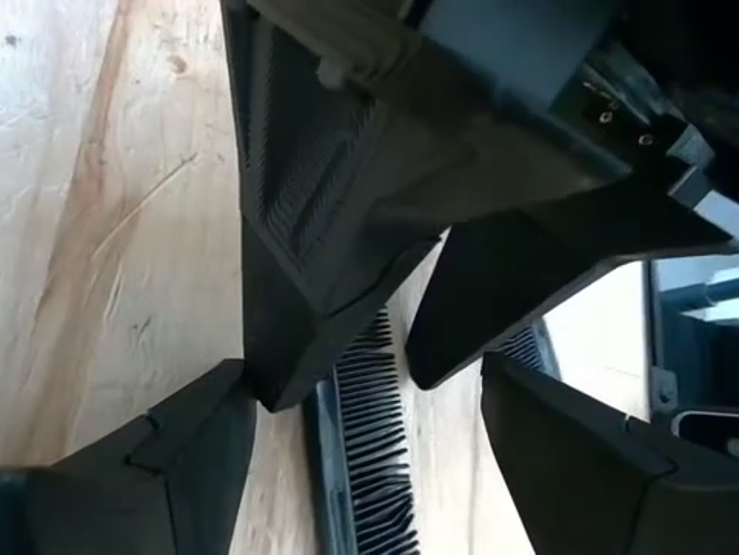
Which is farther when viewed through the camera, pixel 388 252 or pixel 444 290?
pixel 444 290

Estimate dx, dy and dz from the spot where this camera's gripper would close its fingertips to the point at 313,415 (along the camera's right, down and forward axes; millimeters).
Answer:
(-13, 12, 5)

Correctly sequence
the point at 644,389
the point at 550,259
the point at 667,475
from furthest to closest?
the point at 644,389 > the point at 550,259 > the point at 667,475

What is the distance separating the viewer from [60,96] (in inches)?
3.57

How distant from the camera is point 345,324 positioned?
8.5 centimetres

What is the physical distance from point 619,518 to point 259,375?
64 millimetres

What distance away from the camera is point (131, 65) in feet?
0.331

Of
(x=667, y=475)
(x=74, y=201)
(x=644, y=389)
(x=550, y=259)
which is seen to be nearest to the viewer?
(x=667, y=475)

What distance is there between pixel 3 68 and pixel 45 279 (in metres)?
0.040

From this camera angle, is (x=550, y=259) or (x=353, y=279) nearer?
(x=353, y=279)

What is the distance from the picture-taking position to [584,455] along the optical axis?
0.243ft

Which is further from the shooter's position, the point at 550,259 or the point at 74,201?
the point at 550,259

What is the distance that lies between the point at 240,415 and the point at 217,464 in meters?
0.012

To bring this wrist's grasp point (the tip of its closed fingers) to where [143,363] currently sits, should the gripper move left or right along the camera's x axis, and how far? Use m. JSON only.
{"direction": "left", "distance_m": 0.044}

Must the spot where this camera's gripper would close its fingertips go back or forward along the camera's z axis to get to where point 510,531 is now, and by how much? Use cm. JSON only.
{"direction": "forward", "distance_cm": 4.3}

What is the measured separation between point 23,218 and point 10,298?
15 millimetres

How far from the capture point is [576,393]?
0.286 feet

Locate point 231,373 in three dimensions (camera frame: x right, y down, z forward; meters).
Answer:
(-0.026, 0.018, 0.090)

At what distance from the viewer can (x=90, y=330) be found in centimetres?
8.7

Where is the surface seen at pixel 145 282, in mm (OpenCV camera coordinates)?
(-45, 1, 96)

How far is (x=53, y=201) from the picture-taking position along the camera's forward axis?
0.087 metres

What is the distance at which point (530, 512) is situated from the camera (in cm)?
8.9

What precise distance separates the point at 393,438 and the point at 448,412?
2.3cm

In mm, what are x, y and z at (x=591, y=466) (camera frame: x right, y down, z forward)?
(31, 27, 72)

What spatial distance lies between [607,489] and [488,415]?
1.45 inches

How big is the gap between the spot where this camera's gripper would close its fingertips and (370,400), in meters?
0.019

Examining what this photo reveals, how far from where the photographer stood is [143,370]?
93 millimetres
